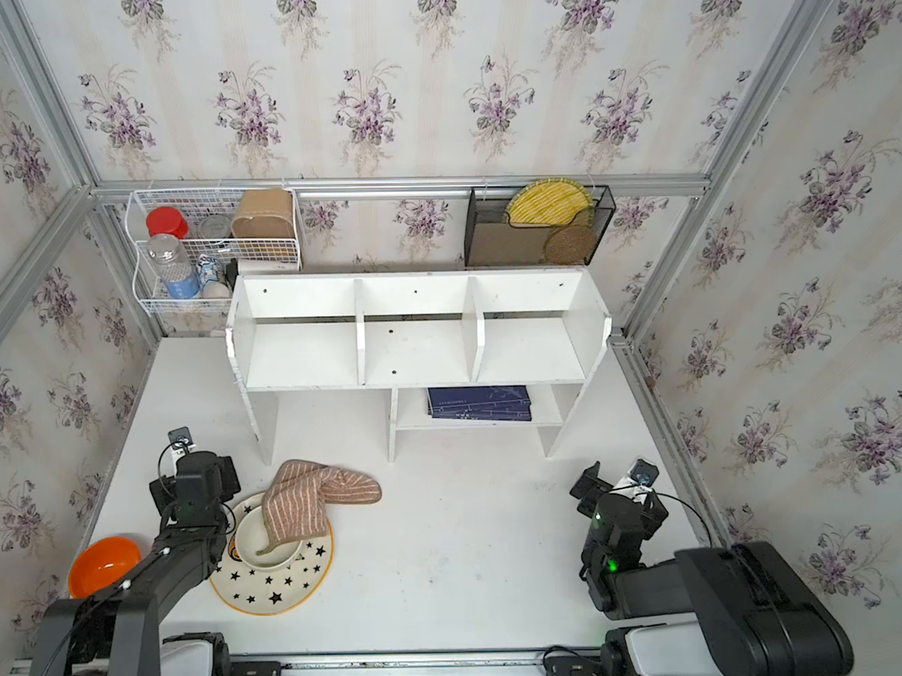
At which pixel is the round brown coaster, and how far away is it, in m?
(570, 244), 0.989 m
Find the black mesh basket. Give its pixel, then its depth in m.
(493, 241), 0.974 m
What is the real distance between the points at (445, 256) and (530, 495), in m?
0.545
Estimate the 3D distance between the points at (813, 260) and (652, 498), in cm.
46.0
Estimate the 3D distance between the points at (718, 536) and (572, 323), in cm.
50.0
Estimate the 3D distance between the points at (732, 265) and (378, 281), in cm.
69.9
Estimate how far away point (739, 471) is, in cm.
94.9
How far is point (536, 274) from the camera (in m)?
0.825
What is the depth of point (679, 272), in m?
1.112
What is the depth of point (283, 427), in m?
1.060
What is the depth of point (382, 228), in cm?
107.6
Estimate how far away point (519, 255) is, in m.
1.012
